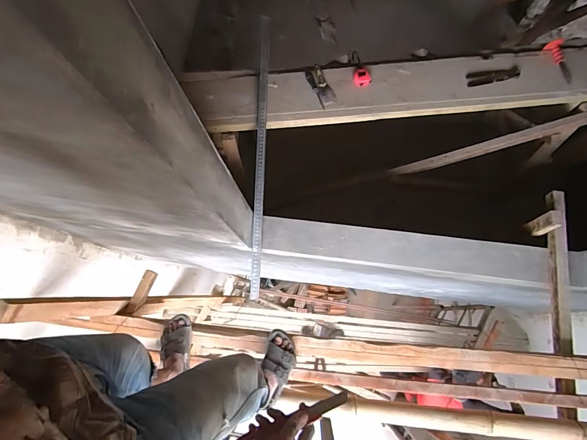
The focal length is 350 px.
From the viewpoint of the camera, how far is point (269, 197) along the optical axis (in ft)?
6.537

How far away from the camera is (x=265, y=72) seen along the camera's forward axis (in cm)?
153.2

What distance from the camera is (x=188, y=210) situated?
0.947 metres

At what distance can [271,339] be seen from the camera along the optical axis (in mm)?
1262

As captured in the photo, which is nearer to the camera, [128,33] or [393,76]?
[128,33]

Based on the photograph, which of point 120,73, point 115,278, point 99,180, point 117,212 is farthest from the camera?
point 115,278

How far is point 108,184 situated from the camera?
31.31 inches

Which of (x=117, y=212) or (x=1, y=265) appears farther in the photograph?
(x=1, y=265)

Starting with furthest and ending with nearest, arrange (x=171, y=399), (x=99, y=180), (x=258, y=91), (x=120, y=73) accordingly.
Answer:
(x=258, y=91) → (x=99, y=180) → (x=171, y=399) → (x=120, y=73)

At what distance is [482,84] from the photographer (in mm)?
1497

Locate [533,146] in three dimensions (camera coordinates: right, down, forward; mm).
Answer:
(1175, -359, 1715)

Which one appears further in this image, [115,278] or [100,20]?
[115,278]

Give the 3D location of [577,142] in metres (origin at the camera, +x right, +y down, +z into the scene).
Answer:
(1.561, -0.428, 1.926)

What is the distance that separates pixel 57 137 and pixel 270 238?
930 mm

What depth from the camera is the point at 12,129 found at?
0.576 metres

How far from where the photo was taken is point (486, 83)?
150.1 centimetres

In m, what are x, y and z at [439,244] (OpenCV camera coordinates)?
(0.593, 0.101, 1.422)

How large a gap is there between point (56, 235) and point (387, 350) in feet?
4.803

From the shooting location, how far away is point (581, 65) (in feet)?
4.970

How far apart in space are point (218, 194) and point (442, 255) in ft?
3.093

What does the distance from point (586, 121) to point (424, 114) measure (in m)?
0.697

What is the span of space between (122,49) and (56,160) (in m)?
0.353

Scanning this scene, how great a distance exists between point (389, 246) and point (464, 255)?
294 millimetres
